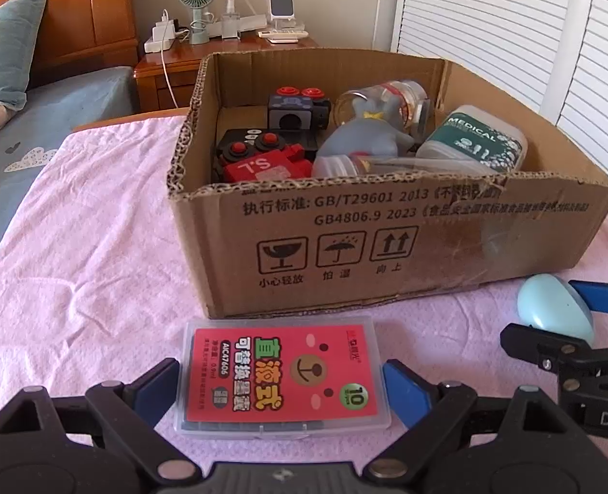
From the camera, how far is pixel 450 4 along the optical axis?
753 millimetres

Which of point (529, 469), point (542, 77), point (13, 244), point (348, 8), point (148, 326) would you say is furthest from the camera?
point (348, 8)

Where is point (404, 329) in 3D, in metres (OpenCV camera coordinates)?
(0.050, 0.040, 0.171)

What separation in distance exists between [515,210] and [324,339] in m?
0.109

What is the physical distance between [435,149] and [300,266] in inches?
4.57

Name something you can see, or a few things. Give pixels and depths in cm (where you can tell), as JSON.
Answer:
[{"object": "red label", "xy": [282, 380], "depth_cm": 13.4}, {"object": "dome", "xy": [554, 310], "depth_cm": 16.1}, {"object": "cardboard box", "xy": [383, 244], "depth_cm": 15.0}, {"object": "nightstand", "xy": [178, 60], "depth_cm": 72.7}, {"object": "green-labelled medical bottle", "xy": [475, 140], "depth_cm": 20.5}, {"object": "clear jar", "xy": [398, 97]}]

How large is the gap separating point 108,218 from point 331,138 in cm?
15.7

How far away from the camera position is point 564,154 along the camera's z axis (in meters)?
0.202

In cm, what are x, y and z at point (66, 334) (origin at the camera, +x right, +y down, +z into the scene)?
(-12.4, 4.3, 15.4)

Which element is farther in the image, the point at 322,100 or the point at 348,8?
the point at 348,8

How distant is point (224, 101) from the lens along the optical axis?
1.057ft

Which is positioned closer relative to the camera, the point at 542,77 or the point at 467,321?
the point at 467,321

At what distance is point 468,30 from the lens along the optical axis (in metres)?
0.717

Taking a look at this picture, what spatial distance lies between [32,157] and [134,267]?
47.6 centimetres

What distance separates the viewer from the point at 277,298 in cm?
16.1

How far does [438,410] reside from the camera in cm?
7.8

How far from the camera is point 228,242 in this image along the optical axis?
13.2cm

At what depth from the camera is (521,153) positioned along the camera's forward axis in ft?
0.688
